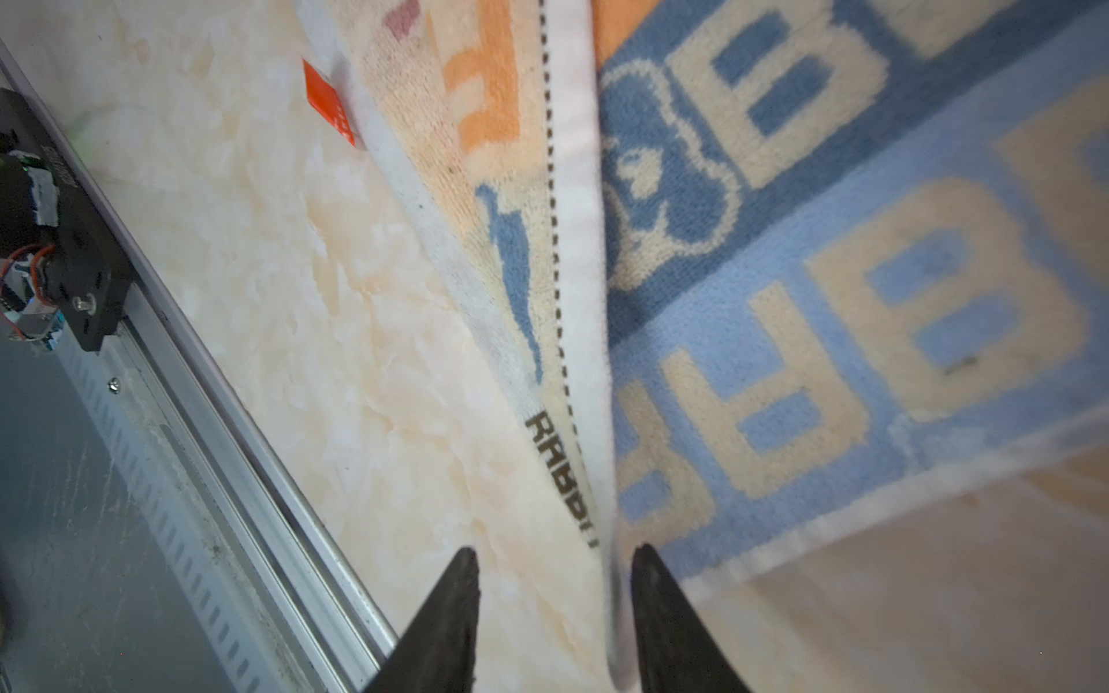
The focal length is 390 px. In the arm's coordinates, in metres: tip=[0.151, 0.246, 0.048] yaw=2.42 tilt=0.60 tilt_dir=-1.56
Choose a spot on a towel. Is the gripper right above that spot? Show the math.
Towel: at (780, 287)
Where the gripper would land: (585, 516)
Offset right in the picture: about 0.052 m
Offset up in the picture: about 0.065 m
Picture right, in the arm's axes = (cos(yaw), sin(yaw)) = (cos(2.42), sin(2.42)) = (-0.751, 0.661)
Picture up, in the arm's axes = (-sin(yaw), cos(yaw)) = (-0.661, -0.751)
Move = offset right * picture right + offset up * picture up = 0.052 * (-0.751, 0.661) + 0.065 * (-0.661, -0.751) = (-0.082, -0.014) m
Goal = tip + move = (0.151, 0.246) + (-0.082, -0.014) = (0.069, 0.232) m
Distance to move = sqrt((-0.082)^2 + (-0.014)^2) = 0.083 m
Lined up (within 0.02 m)? 0.083 >= 0.02, so no
